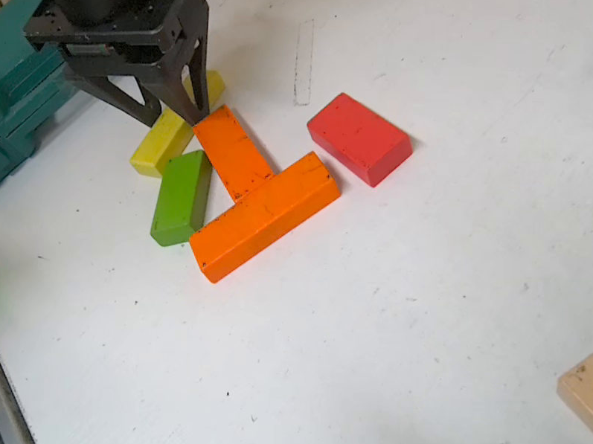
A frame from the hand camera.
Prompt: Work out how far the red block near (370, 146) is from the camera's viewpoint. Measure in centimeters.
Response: 27 cm.

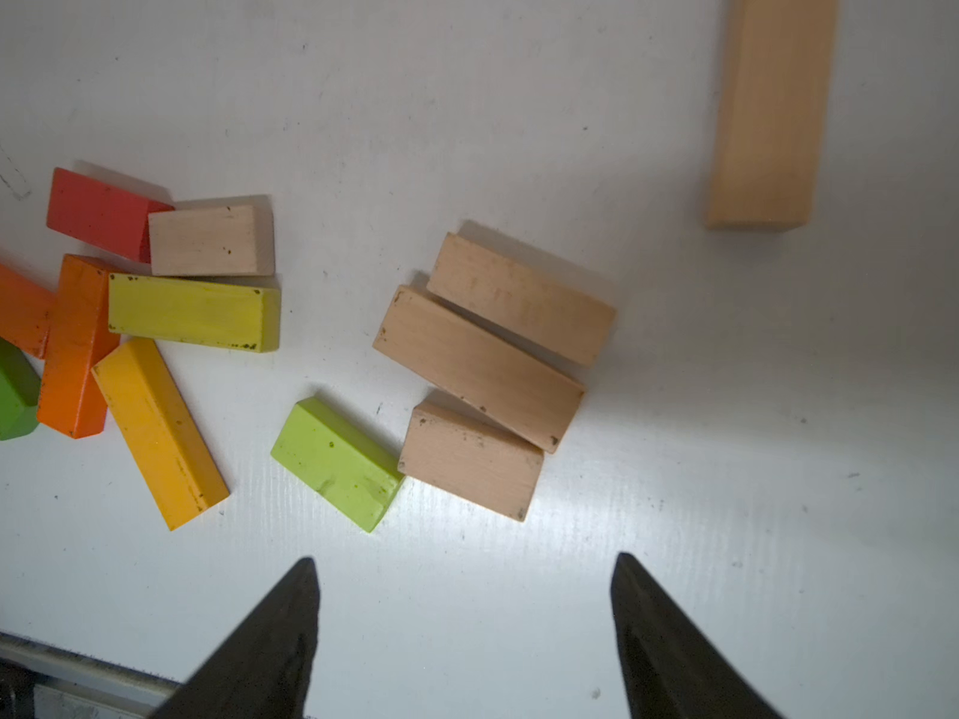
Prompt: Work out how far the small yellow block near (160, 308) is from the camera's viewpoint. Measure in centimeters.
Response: 20 cm.

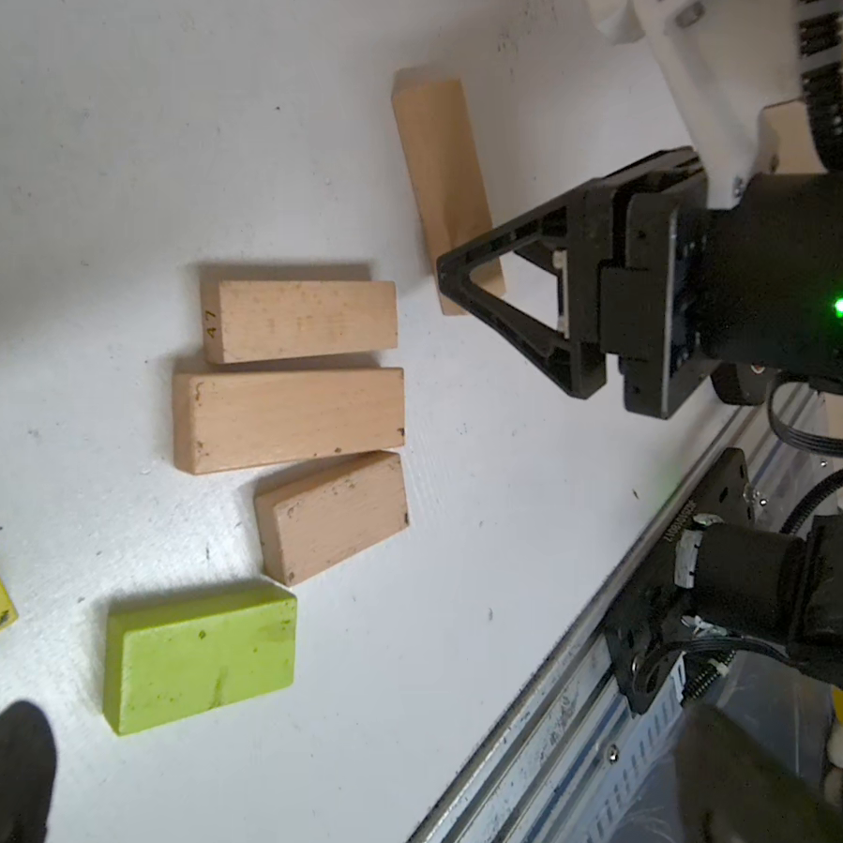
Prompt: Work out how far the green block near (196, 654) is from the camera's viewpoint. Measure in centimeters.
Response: 19 cm.

